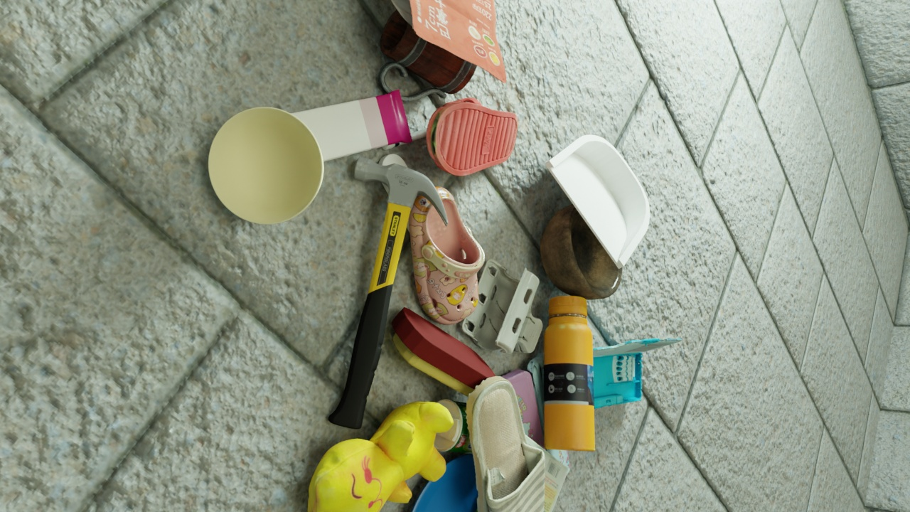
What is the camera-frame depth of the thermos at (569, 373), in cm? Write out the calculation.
Edges: (566, 295), (569, 450)
True span parallel to the image plane ≈ 24.1 cm
Span in pixels = sqrt((569 - 566)^2 + (450 - 295)^2) = 155 px
Focal length ≈ 650 px
Distance = focal length * true span / span in pixels = 650 * 24.1 / 155 = 101.1 cm
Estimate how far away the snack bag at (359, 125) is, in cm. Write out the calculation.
Edges: (292, 115), (399, 91)
True span parallel to the image plane ≈ 13.3 cm
Span in pixels = sqrt((399 - 292)^2 + (115 - 91)^2) = 110 px
Distance = focal length * true span / span in pixels = 650 * 13.3 / 110 = 78.6 cm
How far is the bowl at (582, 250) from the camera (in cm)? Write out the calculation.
Edges: (550, 218), (609, 296)
True span parallel to the image plane ≈ 16.0 cm
Span in pixels = sqrt((609 - 550)^2 + (296 - 218)^2) = 98 px
Distance = focal length * true span / span in pixels = 650 * 16.0 / 98 = 106.1 cm
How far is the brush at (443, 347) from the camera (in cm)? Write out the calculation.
Edges: (396, 315), (493, 376)
True span parallel to the image plane ≈ 15.2 cm
Span in pixels = sqrt((493 - 396)^2 + (376 - 315)^2) = 115 px
Distance = focal length * true span / span in pixels = 650 * 15.2 / 115 = 85.9 cm
